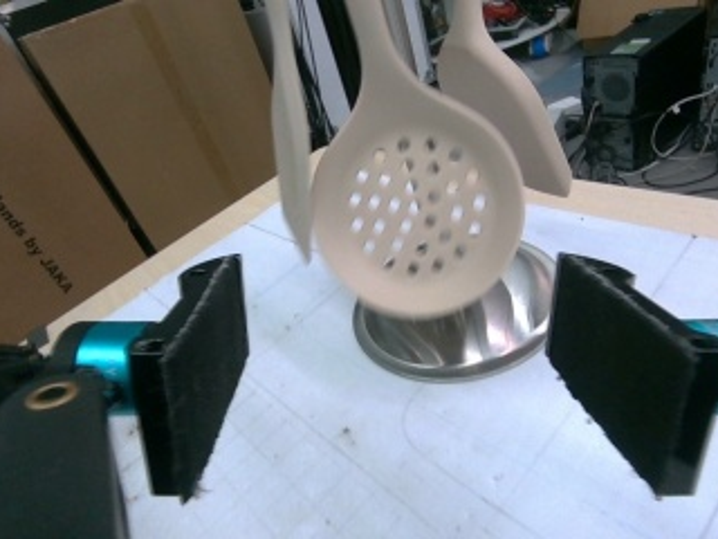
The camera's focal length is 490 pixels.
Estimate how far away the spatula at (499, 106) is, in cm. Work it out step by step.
True size ≈ 10.0 cm
Endpoints: (450, 27), (553, 194)
Size in the image = √((553 − 450)² + (194 − 27)²) = 196 px
Depth = focal length × true size ÷ size in the image = 490 × 10.0 ÷ 196 = 25.0 cm
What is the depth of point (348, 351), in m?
0.338
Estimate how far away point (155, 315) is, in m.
0.454
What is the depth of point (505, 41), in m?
2.576
